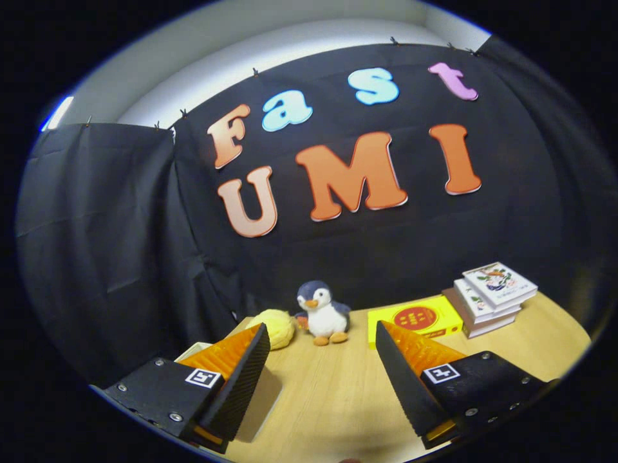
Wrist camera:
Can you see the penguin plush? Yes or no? yes
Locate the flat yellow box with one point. 416,317
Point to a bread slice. I can't find the bread slice in this picture.
